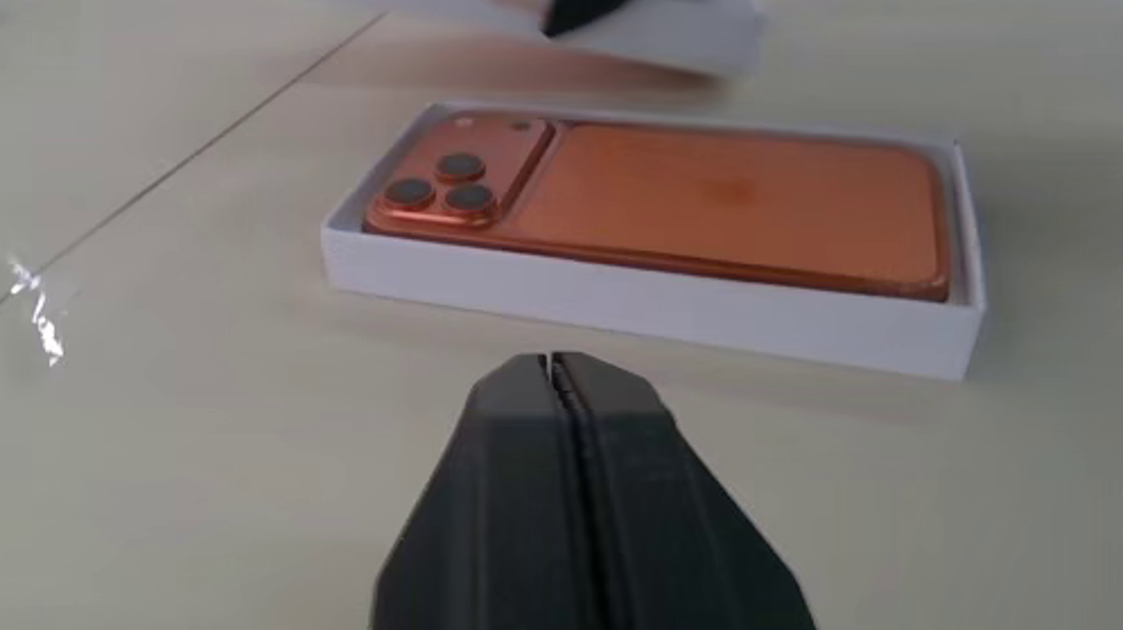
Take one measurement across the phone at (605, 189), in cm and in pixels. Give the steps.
Physical size ≈ 15.6 cm
Endpoints: (396, 166), (948, 227)
Apparent size = √((948 − 396)² + (227 − 166)²) = 555 px
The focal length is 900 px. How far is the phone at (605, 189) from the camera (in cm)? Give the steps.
Depth = focal length × physical size ÷ apparent size = 900 × 15.6 ÷ 555 = 25.3 cm
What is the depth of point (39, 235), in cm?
31.3
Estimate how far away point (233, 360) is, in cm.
24.6
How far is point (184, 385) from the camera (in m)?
0.239
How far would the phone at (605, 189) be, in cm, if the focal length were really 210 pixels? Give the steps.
Depth = focal length × physical size ÷ apparent size = 210 × 15.6 ÷ 555 = 5.9 cm
